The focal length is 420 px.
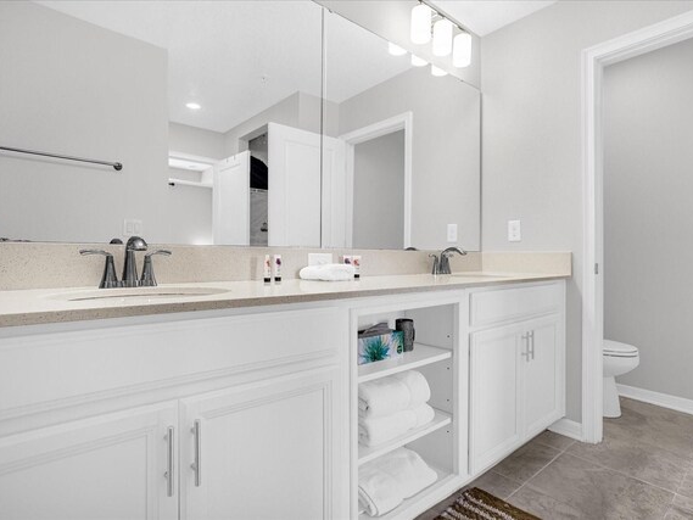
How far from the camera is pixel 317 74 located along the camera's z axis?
1775 mm

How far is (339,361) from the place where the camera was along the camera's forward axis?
113cm

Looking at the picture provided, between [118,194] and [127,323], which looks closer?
[127,323]

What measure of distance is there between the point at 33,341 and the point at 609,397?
2.71m

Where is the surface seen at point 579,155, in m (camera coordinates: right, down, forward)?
(1.17, -0.53, 2.06)

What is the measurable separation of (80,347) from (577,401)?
218 centimetres

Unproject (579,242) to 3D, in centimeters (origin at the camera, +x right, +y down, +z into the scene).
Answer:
(117, -9, 206)

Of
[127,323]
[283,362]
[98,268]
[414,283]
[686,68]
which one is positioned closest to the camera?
[127,323]

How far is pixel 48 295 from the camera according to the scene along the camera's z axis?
3.41 feet

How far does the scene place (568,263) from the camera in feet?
6.86

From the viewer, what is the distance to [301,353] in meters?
1.05

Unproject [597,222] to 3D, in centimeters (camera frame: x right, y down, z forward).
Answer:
(124, -19, 203)

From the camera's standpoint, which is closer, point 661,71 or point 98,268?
point 98,268

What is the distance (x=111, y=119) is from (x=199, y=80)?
1.08 ft

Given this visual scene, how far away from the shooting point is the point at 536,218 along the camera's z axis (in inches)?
88.4

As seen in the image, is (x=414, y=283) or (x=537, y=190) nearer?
(x=414, y=283)

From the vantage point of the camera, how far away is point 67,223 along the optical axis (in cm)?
122

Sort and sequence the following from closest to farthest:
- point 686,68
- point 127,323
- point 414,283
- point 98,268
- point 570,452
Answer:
point 127,323 → point 98,268 → point 414,283 → point 570,452 → point 686,68

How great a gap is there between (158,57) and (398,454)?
5.31ft

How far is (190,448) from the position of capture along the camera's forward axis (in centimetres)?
88

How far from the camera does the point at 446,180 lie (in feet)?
7.63

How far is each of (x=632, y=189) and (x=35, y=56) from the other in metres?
3.11

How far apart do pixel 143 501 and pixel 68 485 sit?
0.46 feet
